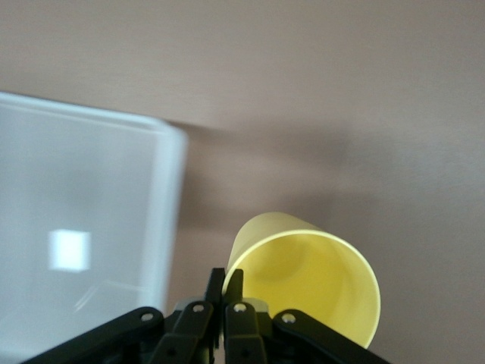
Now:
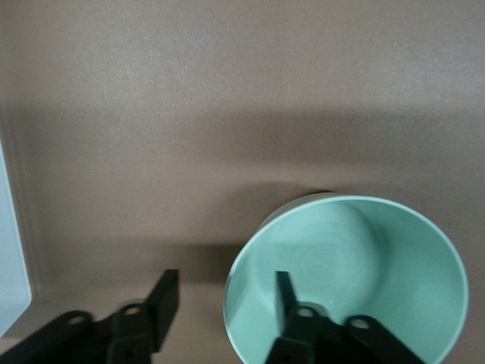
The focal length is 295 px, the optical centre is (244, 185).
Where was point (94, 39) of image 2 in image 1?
[227, 254]
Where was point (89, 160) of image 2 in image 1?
hidden
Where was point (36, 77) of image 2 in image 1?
[194, 266]
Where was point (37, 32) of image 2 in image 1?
[201, 248]
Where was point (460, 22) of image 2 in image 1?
[398, 272]
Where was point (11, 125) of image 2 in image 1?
[175, 284]
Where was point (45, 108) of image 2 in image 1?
[194, 279]
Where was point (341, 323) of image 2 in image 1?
on the gripper
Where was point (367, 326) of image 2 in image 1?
on the gripper
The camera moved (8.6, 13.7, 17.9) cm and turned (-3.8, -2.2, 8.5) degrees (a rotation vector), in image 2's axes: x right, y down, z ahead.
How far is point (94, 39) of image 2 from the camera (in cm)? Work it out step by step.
Same point in image 1: (227, 254)
Lens distortion: small
Without the rotation = (227, 254) rotated by (3.8, 2.2, -8.5) degrees = (247, 235)
Parallax in y = 235 − 39 = 196 px
Pixels from centre = 235 − 185 = 50 px
Depth = (focal length × move down − pixels from centre × move ahead) ÷ parallax = (295 × 13.7 − 50 × 17.9) ÷ 196 = (4041.5 − 895) ÷ 196 = 3146.5 ÷ 196 = 16.1 cm
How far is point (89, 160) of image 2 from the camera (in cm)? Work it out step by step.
Same point in image 1: hidden, so can't triangulate
Estimated depth ≈ 17.6 cm
